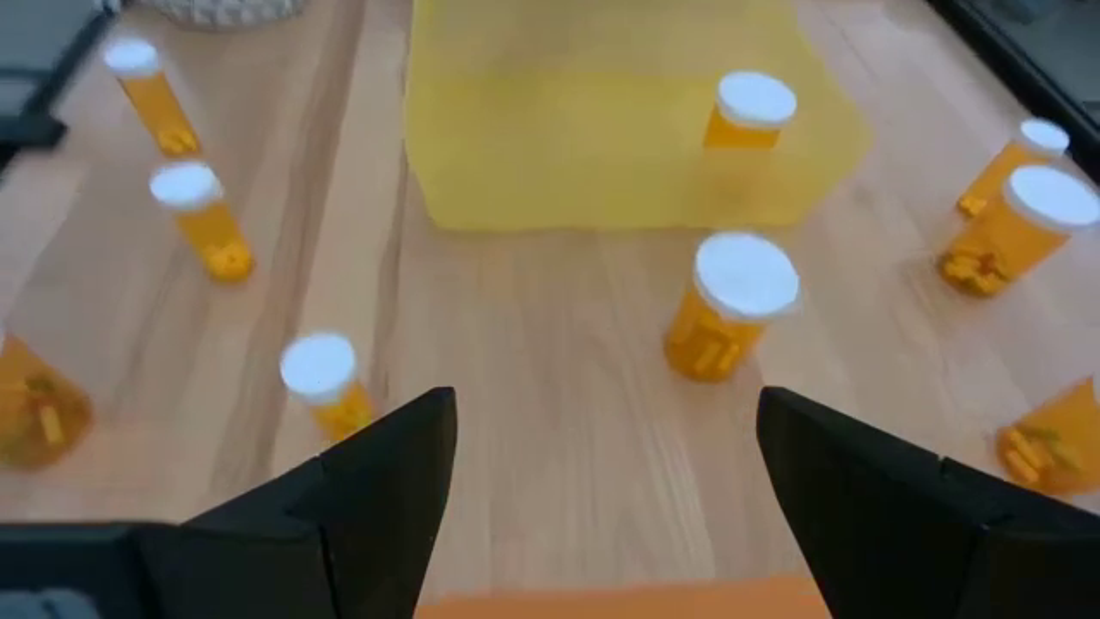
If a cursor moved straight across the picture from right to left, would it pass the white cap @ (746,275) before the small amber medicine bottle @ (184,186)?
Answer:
Yes
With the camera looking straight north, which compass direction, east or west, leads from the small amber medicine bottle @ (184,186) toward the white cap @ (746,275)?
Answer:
East
